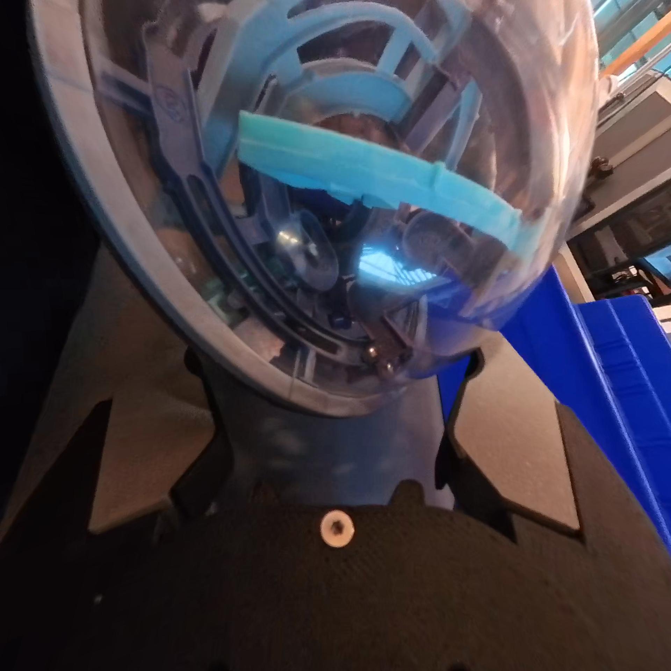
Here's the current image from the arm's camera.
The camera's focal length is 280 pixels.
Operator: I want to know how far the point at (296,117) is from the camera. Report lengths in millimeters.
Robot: 62
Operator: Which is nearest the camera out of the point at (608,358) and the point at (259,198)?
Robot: point at (259,198)
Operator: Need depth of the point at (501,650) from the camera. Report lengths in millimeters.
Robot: 38
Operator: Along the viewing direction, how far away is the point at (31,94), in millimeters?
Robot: 125
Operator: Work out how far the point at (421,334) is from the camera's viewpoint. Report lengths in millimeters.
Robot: 79
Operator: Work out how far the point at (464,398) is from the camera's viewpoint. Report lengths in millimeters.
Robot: 82
